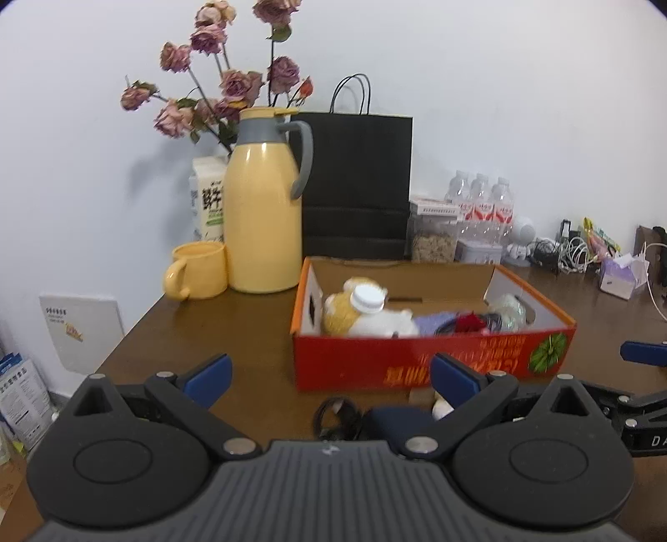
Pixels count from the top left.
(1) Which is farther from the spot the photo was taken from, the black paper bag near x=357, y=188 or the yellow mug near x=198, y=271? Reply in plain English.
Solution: The black paper bag lies farther out.
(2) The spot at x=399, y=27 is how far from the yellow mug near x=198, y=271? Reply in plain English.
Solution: They're about 738 mm apart.
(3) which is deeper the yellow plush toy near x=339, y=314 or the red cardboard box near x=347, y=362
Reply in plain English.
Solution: Probably the yellow plush toy.
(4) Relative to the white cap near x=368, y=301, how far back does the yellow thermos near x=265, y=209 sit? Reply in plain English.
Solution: My estimate is 126 mm.
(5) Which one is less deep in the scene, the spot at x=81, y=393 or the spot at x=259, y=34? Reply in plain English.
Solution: Should be the spot at x=81, y=393.
